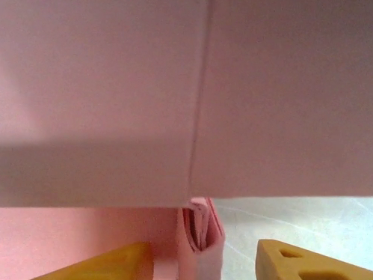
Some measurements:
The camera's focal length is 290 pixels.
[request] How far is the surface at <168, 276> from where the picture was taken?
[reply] ~10.6cm
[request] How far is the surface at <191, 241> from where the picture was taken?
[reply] ~6.9cm
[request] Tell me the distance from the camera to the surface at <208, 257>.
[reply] ~6.4cm
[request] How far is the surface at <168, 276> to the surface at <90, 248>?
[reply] ~3.0cm
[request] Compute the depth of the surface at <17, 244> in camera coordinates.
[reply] ~9.7cm
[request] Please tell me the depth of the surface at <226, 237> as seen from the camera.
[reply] ~10.5cm
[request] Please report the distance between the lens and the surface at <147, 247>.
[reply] ~8.8cm
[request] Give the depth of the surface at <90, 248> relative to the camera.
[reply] ~10.0cm
